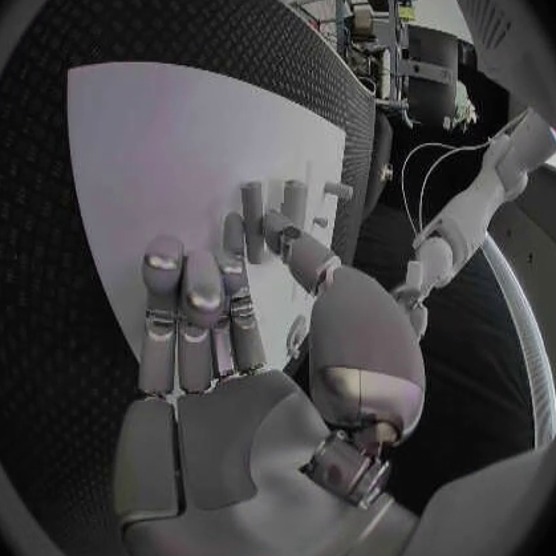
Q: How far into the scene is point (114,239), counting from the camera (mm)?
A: 71 mm
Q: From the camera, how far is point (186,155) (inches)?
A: 3.6 in
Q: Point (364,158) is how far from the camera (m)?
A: 0.469 m
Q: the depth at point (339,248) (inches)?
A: 18.2 in
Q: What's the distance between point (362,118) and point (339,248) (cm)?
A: 30.2 cm
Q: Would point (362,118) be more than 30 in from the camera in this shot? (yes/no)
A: No
